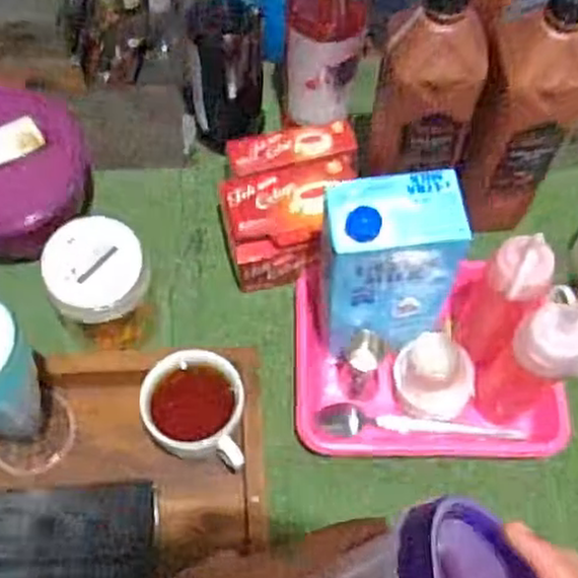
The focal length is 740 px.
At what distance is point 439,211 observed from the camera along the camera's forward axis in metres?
0.513

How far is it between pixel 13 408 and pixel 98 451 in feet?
0.391

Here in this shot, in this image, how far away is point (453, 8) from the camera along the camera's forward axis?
0.571 m

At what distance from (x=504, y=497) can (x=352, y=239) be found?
0.901 feet

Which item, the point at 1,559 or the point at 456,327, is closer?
the point at 1,559

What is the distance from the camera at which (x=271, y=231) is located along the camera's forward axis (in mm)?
651

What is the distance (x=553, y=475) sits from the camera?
2.041ft

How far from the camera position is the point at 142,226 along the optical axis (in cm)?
74.8

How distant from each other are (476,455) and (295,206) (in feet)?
0.872

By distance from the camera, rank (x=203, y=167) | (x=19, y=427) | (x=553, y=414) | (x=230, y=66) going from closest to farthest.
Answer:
(x=19, y=427) → (x=553, y=414) → (x=230, y=66) → (x=203, y=167)

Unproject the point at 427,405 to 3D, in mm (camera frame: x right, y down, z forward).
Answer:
(117, 99, 631)

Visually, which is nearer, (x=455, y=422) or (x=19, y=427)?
(x=19, y=427)

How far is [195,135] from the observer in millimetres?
798

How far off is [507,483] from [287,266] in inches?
10.49

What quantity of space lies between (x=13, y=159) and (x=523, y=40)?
0.432m

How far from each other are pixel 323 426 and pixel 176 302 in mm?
190

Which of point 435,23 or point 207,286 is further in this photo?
point 207,286

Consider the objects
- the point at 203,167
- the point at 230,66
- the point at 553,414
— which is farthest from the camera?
the point at 203,167

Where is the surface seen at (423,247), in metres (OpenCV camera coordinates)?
(0.093, -0.028, 0.522)

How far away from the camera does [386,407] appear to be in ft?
2.190

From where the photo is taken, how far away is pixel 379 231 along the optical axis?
513 millimetres

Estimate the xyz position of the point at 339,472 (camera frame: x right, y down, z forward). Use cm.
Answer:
(4.4, 16.2, 64.9)

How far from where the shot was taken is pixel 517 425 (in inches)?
26.40
